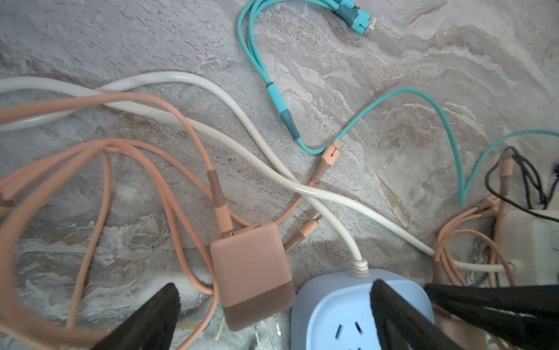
Q: Find: distance between gripper tips and the salmon plug seen at (251, 273).
A. 0.4 centimetres B. 0.2 centimetres C. 2.0 centimetres D. 0.9 centimetres
A: C
